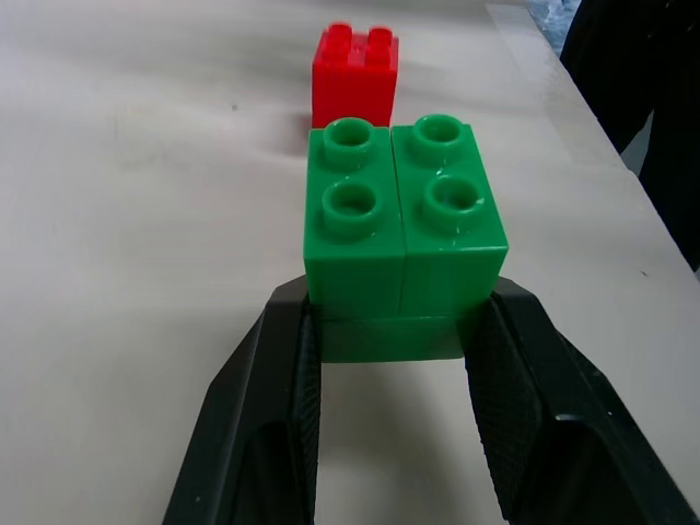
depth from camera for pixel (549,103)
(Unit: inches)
9.0 inches

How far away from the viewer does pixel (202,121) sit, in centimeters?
18.4 centimeters

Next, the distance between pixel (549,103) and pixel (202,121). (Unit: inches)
7.0 inches

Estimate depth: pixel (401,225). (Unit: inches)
2.9 inches

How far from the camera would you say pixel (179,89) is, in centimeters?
19.9 centimeters

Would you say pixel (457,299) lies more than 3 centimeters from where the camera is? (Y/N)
Y

